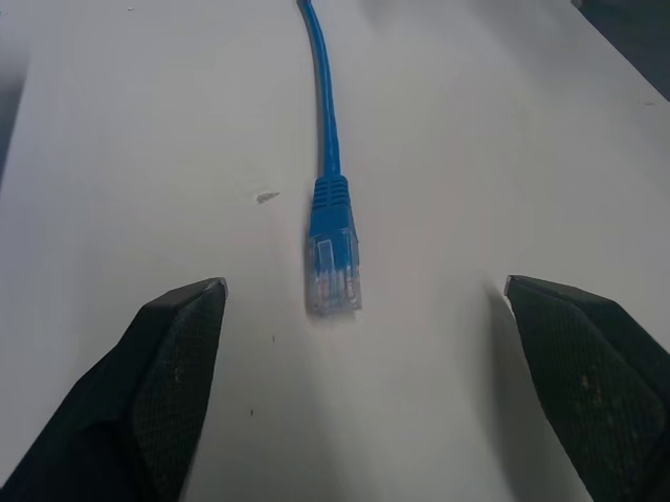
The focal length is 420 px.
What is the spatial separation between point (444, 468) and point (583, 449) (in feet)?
0.088

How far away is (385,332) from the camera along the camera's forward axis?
100mm

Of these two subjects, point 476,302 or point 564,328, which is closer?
point 564,328

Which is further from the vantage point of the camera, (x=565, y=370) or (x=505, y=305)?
(x=505, y=305)

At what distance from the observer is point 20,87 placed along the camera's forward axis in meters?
0.144

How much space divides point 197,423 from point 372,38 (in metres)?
0.157

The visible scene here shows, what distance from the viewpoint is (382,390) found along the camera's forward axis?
9.3cm

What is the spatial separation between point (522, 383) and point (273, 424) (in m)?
0.057

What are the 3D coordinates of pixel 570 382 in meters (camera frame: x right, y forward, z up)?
(0.043, 0.074, -0.024)

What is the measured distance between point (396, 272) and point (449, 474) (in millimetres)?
48

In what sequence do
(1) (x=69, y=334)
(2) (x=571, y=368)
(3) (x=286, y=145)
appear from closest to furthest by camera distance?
(2) (x=571, y=368) → (1) (x=69, y=334) → (3) (x=286, y=145)

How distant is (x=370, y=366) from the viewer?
95 millimetres

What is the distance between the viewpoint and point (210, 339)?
0.090m

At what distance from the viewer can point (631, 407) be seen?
61mm

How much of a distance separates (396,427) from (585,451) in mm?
35

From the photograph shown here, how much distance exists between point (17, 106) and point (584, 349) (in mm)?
180

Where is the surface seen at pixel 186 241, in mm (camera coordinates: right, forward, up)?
(-40, 111, 3)

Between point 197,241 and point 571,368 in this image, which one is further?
point 197,241

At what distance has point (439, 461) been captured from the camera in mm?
85

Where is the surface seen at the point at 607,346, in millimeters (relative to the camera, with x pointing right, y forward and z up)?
(44, 65, -15)

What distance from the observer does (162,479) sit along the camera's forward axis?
0.065 metres

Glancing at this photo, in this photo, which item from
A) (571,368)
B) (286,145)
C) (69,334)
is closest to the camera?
(571,368)

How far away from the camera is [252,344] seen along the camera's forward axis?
0.097 meters
